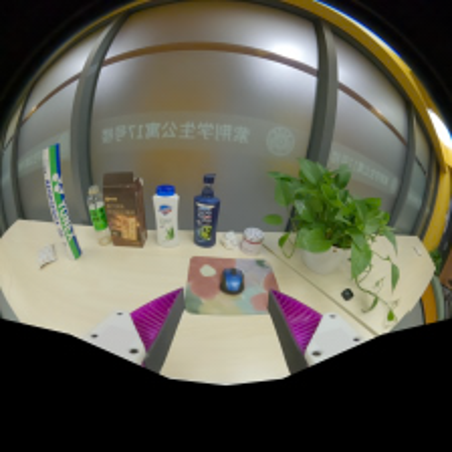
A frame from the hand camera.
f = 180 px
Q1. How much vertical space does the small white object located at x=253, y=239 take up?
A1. about 72 millimeters

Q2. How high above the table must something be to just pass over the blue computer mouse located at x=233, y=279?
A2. about 41 millimeters

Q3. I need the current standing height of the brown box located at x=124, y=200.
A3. about 243 millimeters

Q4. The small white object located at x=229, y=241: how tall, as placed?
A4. about 36 millimeters

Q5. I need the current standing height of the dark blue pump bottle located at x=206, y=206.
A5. about 228 millimeters

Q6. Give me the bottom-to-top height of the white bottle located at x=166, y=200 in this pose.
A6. about 198 millimeters

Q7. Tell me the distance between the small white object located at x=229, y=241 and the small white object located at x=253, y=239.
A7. about 89 millimeters

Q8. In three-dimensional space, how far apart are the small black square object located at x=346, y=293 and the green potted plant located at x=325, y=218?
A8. about 257 millimeters

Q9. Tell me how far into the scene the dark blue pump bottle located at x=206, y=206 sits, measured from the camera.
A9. about 516 millimeters

